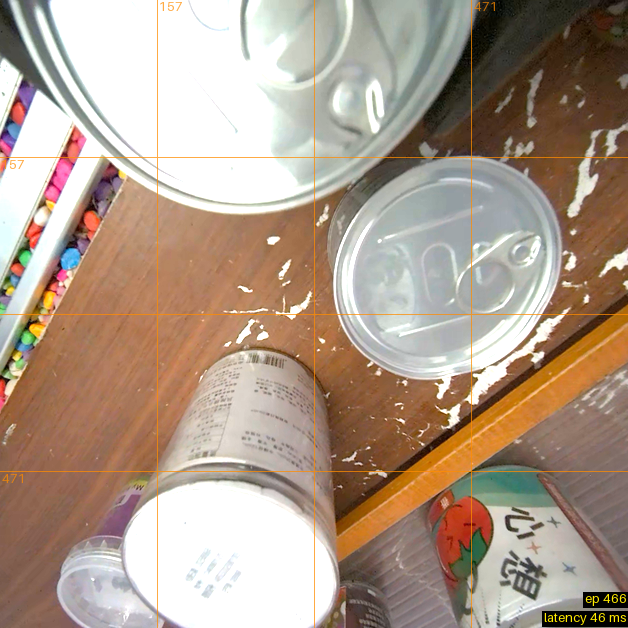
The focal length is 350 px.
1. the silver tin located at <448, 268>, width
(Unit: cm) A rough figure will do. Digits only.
8
